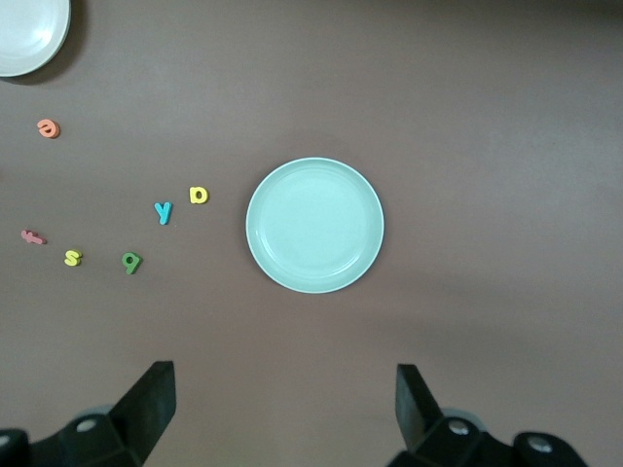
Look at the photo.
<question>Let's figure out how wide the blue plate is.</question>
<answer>19.7 centimetres</answer>
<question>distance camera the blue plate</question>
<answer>56.0 centimetres</answer>
